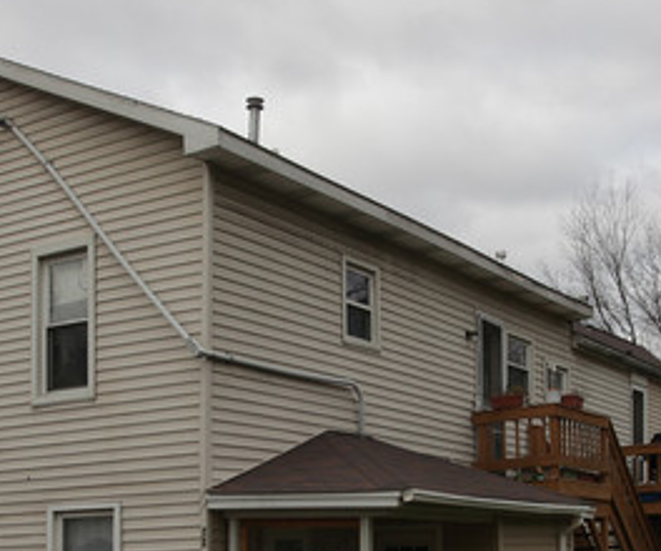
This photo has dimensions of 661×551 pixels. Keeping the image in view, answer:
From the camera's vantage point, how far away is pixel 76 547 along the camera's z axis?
47.9 feet

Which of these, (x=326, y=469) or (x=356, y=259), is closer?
(x=326, y=469)

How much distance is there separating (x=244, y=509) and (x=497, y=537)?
407cm

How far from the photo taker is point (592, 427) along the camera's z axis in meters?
18.7

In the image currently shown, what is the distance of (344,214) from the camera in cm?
1607

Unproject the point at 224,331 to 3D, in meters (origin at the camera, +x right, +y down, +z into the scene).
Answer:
(-1.12, 0.59, 14.14)

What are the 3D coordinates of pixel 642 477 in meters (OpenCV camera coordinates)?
(5.27, 3.43, 23.10)

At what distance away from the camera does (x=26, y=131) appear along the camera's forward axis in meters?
15.8

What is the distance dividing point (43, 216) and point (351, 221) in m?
3.67

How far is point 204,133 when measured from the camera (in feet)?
45.2

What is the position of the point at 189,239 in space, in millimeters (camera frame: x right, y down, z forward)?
(-1491, -380, 14201)

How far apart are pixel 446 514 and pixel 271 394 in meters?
2.33

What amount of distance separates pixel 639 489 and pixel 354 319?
678cm

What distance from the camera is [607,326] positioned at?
1719 inches

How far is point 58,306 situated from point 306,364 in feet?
9.59

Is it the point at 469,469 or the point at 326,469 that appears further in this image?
the point at 469,469

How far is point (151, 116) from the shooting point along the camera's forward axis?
14276mm

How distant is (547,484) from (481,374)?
240cm

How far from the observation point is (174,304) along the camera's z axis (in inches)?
557

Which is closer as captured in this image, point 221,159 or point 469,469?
point 221,159

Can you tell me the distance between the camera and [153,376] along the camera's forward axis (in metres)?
14.2
